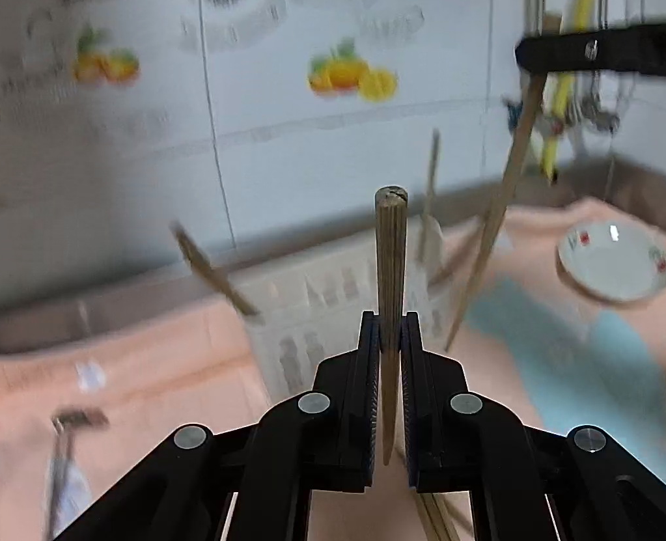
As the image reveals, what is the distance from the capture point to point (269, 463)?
6.4 cm

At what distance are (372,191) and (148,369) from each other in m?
0.32

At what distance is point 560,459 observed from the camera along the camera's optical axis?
0.202 feet

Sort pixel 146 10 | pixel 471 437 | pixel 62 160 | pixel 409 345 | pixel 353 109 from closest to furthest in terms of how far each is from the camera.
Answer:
pixel 471 437, pixel 409 345, pixel 146 10, pixel 62 160, pixel 353 109

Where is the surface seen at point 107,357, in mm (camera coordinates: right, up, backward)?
(-253, -101, -390)

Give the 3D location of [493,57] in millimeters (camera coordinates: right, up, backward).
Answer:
(191, 258, -409)

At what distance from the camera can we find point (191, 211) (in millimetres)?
386

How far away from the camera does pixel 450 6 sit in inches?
14.06

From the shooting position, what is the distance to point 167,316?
40.1 cm

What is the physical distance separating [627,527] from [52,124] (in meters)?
0.43

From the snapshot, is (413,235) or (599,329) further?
(599,329)

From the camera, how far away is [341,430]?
0.249 ft

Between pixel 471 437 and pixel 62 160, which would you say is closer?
pixel 471 437

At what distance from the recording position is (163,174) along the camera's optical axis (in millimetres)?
356

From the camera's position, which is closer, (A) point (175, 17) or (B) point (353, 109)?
(A) point (175, 17)

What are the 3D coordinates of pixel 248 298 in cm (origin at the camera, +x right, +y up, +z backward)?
(-6.9, -2.4, -32.4)

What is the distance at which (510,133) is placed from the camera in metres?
0.48

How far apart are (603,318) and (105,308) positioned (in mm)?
575

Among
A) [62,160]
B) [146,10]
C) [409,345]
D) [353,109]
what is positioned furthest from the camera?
[353,109]

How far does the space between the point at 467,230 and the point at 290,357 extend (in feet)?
0.99

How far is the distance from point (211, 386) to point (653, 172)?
2.394ft

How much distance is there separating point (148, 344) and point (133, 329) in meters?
0.02

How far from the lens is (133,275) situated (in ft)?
1.25
